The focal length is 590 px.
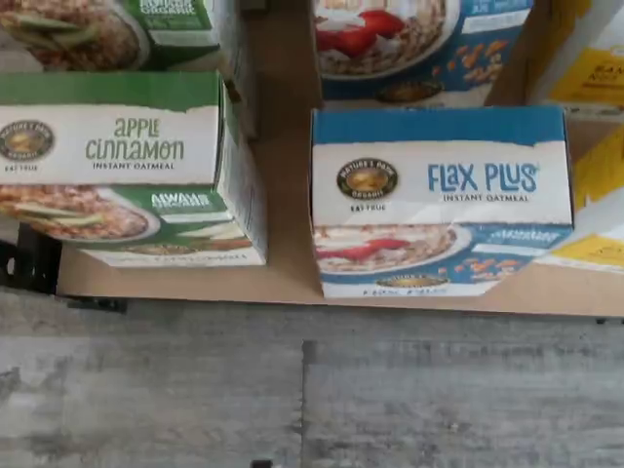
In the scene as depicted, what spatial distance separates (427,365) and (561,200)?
0.293m

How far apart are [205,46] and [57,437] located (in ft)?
1.282

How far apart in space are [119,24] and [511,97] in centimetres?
32.5

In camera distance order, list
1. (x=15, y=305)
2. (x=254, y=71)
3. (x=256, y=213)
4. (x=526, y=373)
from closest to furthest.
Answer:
(x=256, y=213)
(x=254, y=71)
(x=526, y=373)
(x=15, y=305)

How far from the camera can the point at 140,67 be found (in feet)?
1.265

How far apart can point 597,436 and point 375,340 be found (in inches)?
8.25

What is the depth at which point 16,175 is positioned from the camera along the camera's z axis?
29.0 centimetres

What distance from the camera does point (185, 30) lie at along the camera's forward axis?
13.53 inches

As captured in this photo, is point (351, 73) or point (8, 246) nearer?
point (351, 73)

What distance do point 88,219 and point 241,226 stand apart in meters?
0.087

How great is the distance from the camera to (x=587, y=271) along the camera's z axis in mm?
474

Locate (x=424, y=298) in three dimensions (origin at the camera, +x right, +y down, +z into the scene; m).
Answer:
(0.083, 0.043, 0.468)

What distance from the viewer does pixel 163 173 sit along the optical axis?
0.946ft

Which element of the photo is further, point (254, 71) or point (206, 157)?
point (254, 71)

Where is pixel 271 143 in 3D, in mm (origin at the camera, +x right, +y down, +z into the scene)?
(-42, -86, 503)

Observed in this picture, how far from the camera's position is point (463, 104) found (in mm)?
455

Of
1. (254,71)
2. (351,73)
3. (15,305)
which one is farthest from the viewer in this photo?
(15,305)

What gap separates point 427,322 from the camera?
54.6 centimetres

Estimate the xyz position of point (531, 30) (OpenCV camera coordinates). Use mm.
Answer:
(175, -177, 490)

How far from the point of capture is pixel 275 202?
492mm

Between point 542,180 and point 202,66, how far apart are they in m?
0.224

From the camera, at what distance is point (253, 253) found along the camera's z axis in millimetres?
432
